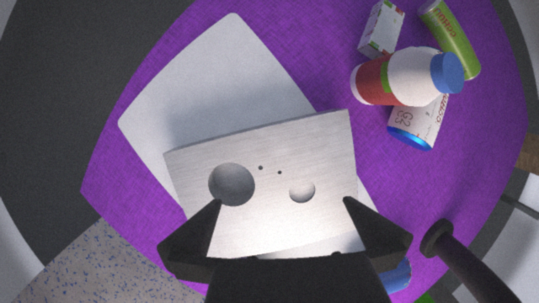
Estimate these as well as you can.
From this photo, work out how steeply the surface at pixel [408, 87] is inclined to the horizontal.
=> 63°
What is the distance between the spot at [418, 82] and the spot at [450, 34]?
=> 7.4 inches
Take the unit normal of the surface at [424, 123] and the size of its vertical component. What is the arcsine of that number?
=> 67°
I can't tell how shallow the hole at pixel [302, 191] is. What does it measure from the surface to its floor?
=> 0.2 inches
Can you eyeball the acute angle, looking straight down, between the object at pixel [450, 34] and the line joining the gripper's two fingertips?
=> 42°
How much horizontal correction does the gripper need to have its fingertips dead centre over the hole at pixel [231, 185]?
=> 2.0 inches
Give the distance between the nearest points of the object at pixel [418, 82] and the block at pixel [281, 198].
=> 1.2 inches
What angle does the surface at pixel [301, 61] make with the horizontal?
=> 0°
